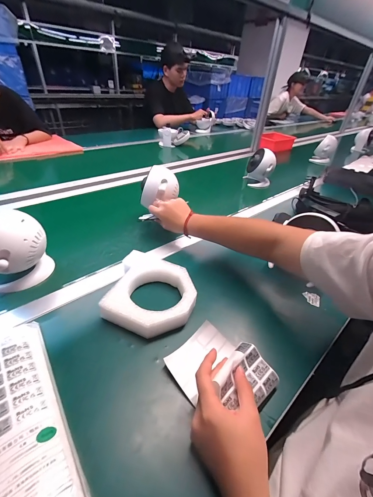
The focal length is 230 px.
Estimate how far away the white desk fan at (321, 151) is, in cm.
130.9
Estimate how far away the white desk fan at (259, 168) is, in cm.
93.4
